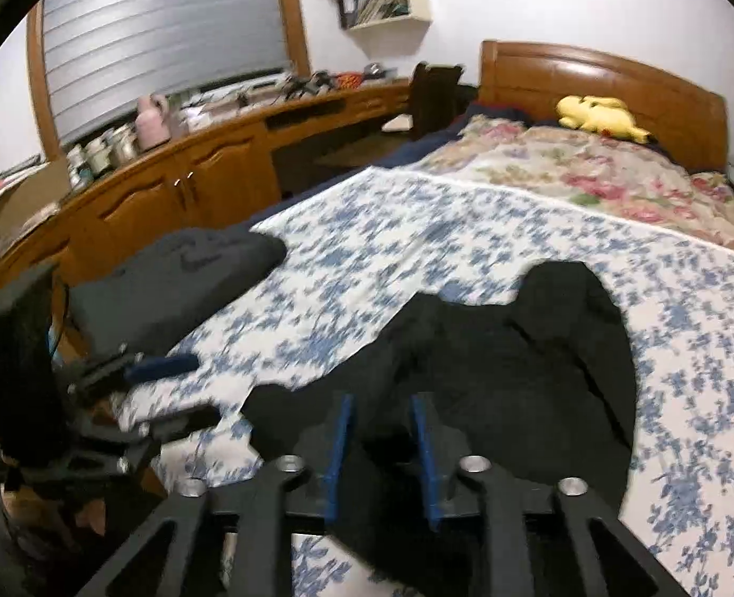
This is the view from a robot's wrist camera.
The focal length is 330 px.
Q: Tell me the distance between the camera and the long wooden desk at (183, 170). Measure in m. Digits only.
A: 0.95
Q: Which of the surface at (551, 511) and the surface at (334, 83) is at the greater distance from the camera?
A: surface at (334, 83)
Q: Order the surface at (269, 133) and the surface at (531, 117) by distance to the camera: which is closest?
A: surface at (269, 133)
